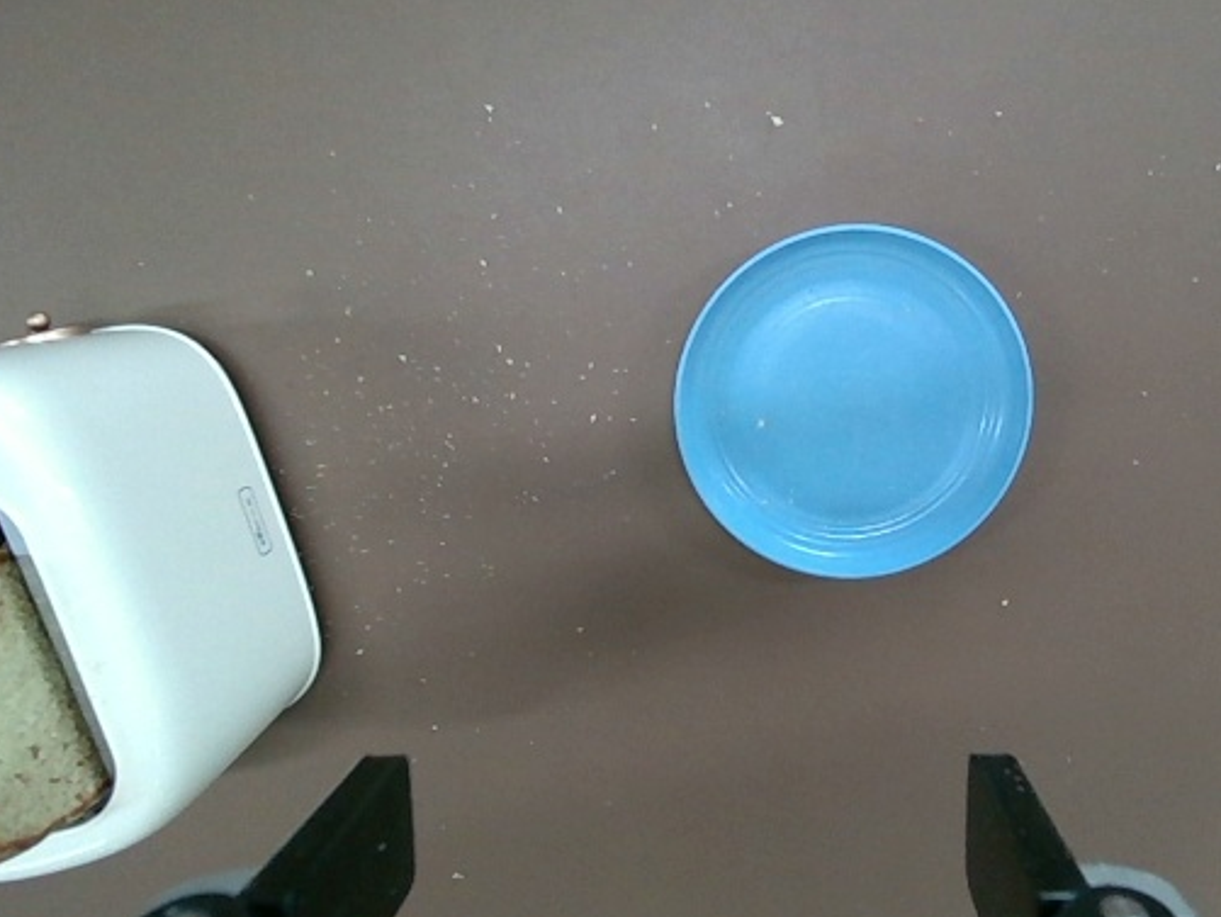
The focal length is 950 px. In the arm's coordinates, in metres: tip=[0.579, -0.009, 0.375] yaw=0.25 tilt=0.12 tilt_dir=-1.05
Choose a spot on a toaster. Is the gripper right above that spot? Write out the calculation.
Toaster: pixel (115, 463)
Going straight down, the gripper lands at: (712, 398)
Gap right in the picture ≈ -0.255 m
Gap up in the picture ≈ 0.001 m
Picture right, in the arm's axes = (cos(yaw), sin(yaw)) = (cos(0.25), sin(0.25)) = (0.969, 0.247)
Picture up, in the arm's axes = (-sin(yaw), cos(yaw)) = (-0.247, 0.969)
Move = gap right × picture right + gap up × picture up = -0.255 × (0.969, 0.247) + 0.001 × (-0.247, 0.969) = (-0.247, -0.062) m
Target = tip + move = (0.579, -0.009) + (-0.247, -0.062) = (0.332, -0.071) m
Length of the move = √((-0.247)² + (-0.062)²) = 0.255 m
Lined up (within 0.02 m)? 0.255 ≥ 0.02, so no
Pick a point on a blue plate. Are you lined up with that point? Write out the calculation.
Blue plate: pixel (854, 370)
Going straight down, the gripper lands at: (712, 398)
Gap right in the picture ≈ 0.081 m
Gap up in the picture ≈ 0.012 m
Picture right, in the arm's axes = (cos(yaw), sin(yaw)) = (cos(0.25), sin(0.25)) = (0.969, 0.247)
Picture up, in the arm's axes = (-sin(yaw), cos(yaw)) = (-0.247, 0.969)
Move = gap right × picture right + gap up × picture up = 0.081 × (0.969, 0.247) + 0.012 × (-0.247, 0.969) = (0.076, 0.032) m
Target = tip + move = (0.579, -0.009) + (0.076, 0.032) = (0.655, 0.023) m
Length of the move = √(0.076² + 0.032²) = 0.082 m
Lined up (within 0.02 m)? 0.082 ≥ 0.02, so no
